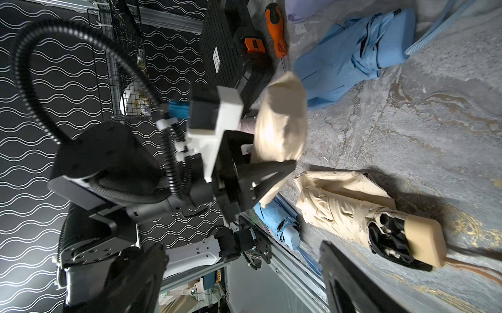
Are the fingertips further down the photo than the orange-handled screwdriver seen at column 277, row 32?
Yes.

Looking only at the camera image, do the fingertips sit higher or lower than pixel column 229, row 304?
The fingertips are higher in the camera image.

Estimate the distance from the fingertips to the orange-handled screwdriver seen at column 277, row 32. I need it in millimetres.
About 416mm straight-line.

